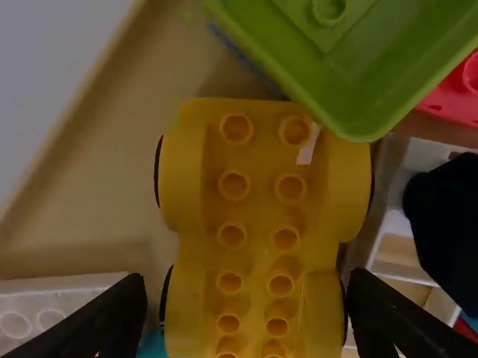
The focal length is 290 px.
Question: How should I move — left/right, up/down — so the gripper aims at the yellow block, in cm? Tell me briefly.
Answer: 0.4 cm to the right and 2.8 cm up should do it.

